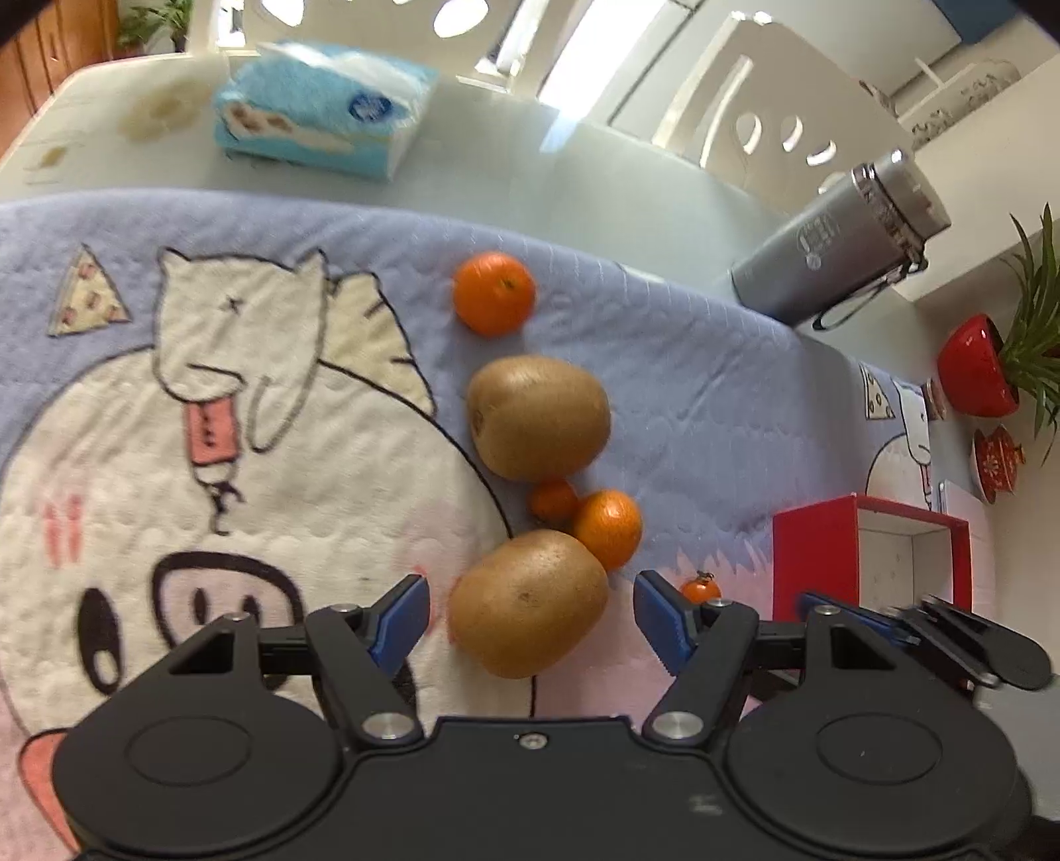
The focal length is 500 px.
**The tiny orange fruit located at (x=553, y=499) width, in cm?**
Approximately 2 centimeters.

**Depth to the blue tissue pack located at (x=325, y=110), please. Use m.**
Close to 0.22 meters.

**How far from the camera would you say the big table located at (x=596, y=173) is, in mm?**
About 350 millimeters.

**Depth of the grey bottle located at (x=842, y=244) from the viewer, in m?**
0.27 meters from the camera.

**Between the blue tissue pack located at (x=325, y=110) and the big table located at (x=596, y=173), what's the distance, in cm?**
That's roughly 22 centimeters.

